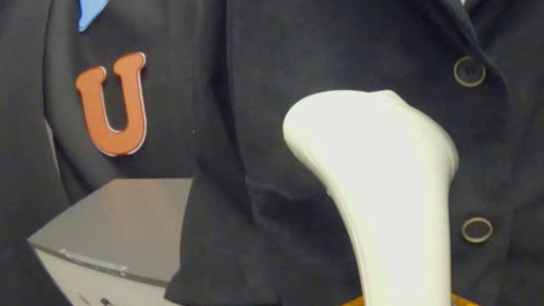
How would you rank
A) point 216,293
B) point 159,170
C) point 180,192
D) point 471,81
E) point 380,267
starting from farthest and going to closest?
point 159,170 → point 180,192 → point 216,293 → point 471,81 → point 380,267

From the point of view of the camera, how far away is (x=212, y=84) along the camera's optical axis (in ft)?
0.953

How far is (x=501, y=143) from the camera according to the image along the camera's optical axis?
174 mm

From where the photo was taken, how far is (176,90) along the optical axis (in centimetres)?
77.3

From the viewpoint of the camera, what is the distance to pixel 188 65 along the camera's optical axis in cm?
74.8

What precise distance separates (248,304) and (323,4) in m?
0.282

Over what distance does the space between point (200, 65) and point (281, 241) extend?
0.191 m

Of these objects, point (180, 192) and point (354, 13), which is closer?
point (354, 13)

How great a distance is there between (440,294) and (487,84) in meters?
0.154

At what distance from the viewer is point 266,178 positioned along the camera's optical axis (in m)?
0.226

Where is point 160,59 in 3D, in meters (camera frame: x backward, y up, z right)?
(-0.761, 0.260, -0.312)

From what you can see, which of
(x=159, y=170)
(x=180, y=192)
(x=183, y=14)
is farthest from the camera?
(x=159, y=170)

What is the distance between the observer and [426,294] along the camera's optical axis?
0.097m

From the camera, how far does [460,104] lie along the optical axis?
17.9 cm

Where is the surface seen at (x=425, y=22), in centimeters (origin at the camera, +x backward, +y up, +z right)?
(-17.1, 9.7, 8.7)

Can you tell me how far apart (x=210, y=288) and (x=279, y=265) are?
0.336 feet

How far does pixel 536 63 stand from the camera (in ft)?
0.532

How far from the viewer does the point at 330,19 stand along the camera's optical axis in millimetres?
198

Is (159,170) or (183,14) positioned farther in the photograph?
(159,170)

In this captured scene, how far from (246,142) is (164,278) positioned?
0.748 ft

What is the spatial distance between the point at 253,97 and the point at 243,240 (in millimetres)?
166

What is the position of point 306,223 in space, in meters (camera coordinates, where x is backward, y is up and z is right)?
(-0.221, -0.055, 0.022)
